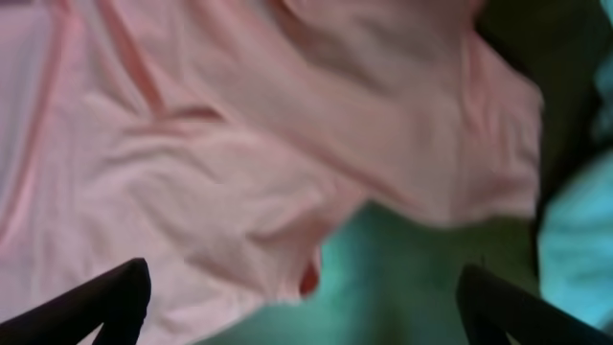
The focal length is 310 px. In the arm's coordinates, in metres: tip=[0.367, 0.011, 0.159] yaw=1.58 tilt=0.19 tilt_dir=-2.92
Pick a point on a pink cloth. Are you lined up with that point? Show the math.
Pink cloth: pixel (212, 119)
Spot straight below the gripper: (313, 164)
Gap right in the picture: about -0.082 m
Gap up in the picture: about 0.038 m
Picture right, in the arm's axes = (cos(yaw), sin(yaw)) = (cos(1.58), sin(1.58)) = (-0.009, 1.000)
Picture up, in the arm's axes = (-sin(yaw), cos(yaw)) = (-1.000, -0.009)
Move = gap right * picture right + gap up * picture up = -0.082 * (-0.009, 1.000) + 0.038 * (-1.000, -0.009) = (-0.037, -0.082) m
Target = tip + move = (0.367, 0.011) + (-0.037, -0.082) = (0.330, -0.071) m
Length of the move = sqrt((-0.037)^2 + (-0.082)^2) = 0.090 m
Lined up (within 0.02 m)? 0.090 >= 0.02, so no
